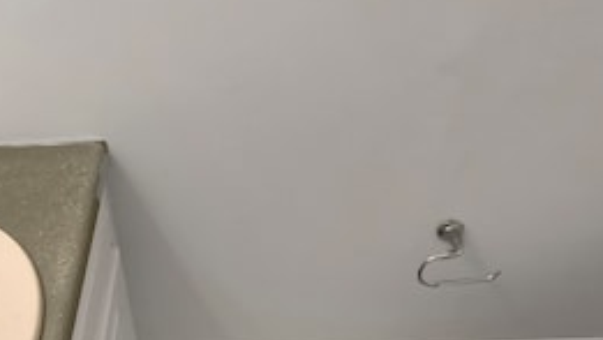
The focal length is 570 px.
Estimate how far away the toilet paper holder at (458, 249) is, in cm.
128.8
